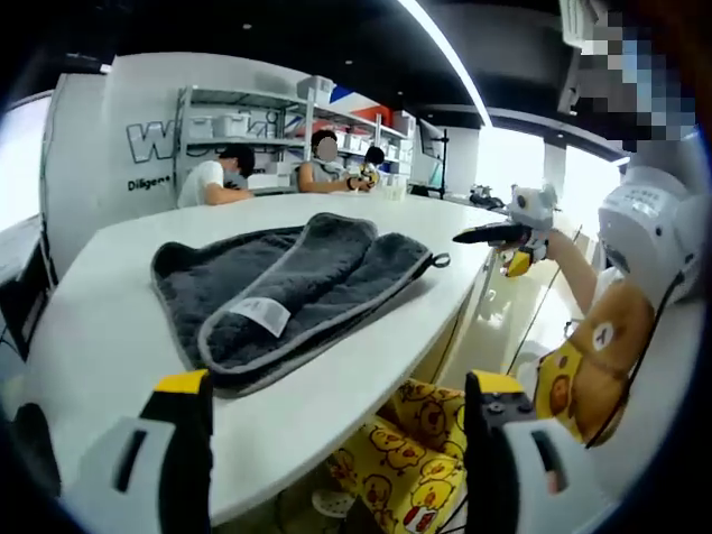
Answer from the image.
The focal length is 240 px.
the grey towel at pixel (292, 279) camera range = 24.5 centimetres.
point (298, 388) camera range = 16.0 centimetres.
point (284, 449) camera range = 11.0 centimetres.
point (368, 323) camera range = 24.9 centimetres.
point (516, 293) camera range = 227.6 centimetres.
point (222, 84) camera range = 200.8 centimetres.
